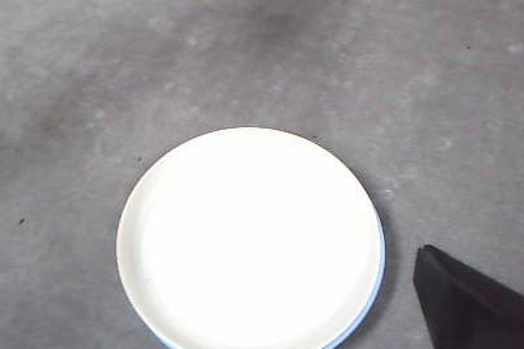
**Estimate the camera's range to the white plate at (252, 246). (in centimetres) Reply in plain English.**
It's about 47.8 centimeters away.

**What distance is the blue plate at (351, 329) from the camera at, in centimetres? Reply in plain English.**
About 40.6 centimeters from the camera.

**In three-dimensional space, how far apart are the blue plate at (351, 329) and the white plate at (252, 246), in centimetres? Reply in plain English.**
Around 10.4 centimeters, point to point.

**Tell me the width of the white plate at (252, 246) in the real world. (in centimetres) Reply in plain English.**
20.1 centimeters wide.

